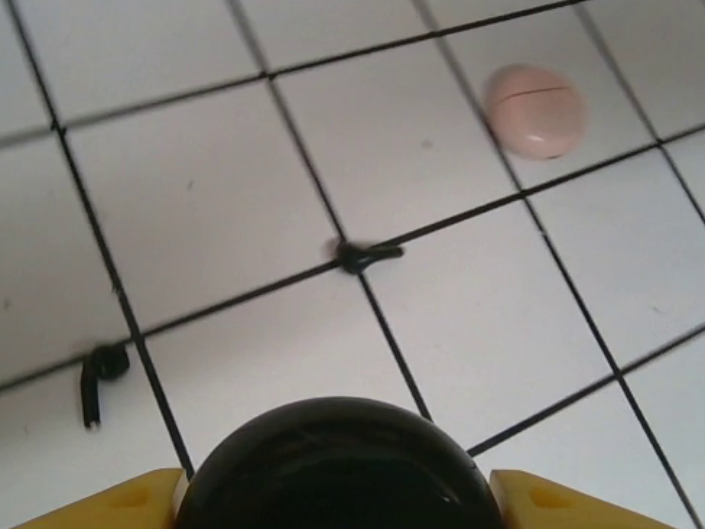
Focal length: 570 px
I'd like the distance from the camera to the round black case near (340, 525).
Its depth is about 7.1 centimetres.
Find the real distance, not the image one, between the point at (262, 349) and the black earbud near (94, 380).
Around 6.7 centimetres.
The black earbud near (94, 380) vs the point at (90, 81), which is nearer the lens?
The black earbud near (94, 380) is the nearer one.
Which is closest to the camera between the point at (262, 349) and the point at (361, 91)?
the point at (262, 349)
